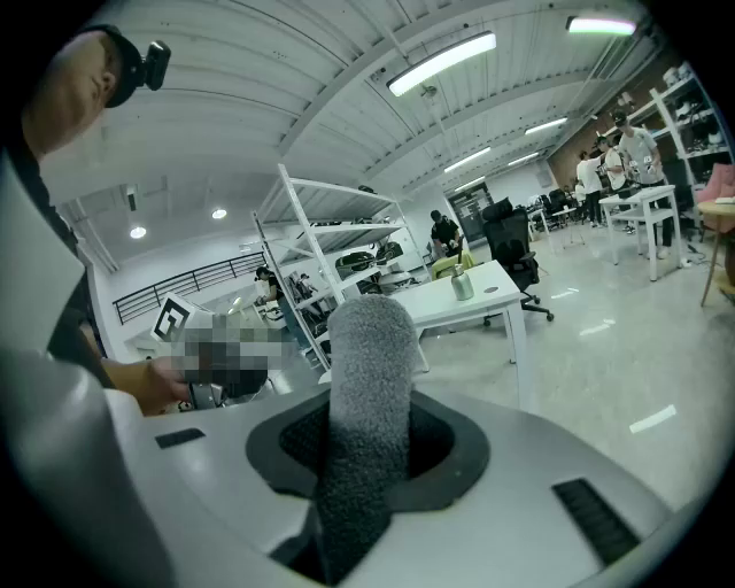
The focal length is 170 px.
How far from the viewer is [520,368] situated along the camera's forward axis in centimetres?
55.3

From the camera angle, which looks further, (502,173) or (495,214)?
(502,173)

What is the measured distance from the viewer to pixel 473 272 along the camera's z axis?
94.0cm

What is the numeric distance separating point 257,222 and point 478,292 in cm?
174.1

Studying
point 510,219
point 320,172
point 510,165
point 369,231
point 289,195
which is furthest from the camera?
point 510,165

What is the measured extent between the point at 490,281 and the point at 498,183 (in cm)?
649.3

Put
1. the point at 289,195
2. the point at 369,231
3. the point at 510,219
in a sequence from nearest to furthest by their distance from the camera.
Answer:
the point at 289,195 < the point at 510,219 < the point at 369,231

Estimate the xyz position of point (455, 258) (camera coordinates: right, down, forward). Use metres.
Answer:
(1.393, -0.592, 2.653)

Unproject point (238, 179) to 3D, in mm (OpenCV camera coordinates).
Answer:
(-1796, -1570, 1763)

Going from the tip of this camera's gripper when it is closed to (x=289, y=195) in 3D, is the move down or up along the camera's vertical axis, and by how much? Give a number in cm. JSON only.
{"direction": "up", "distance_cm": 71.9}

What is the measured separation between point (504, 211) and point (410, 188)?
160.48 inches

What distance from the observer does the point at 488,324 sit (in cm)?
161.1

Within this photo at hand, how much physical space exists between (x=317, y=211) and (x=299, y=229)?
397.5 centimetres

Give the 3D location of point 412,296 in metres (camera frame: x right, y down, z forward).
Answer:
(0.269, 0.012, 1.079)

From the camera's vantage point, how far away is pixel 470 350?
141.8 centimetres

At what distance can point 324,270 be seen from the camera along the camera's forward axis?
107.7 cm

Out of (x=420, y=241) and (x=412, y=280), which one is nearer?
(x=412, y=280)

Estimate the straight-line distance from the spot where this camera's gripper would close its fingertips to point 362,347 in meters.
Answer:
0.047

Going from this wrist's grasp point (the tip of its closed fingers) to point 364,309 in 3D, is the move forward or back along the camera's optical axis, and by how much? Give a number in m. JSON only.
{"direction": "back", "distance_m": 0.027}

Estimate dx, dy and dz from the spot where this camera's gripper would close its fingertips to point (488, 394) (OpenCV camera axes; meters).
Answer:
(0.776, 0.595, 0.804)

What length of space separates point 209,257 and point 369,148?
6.099m

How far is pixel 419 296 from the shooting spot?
1.004 m

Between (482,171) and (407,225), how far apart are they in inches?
191.64

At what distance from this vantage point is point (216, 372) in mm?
159

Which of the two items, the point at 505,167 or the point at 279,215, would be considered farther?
the point at 505,167

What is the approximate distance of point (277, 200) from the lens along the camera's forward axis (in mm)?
1183

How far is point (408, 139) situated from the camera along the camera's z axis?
2.482 metres
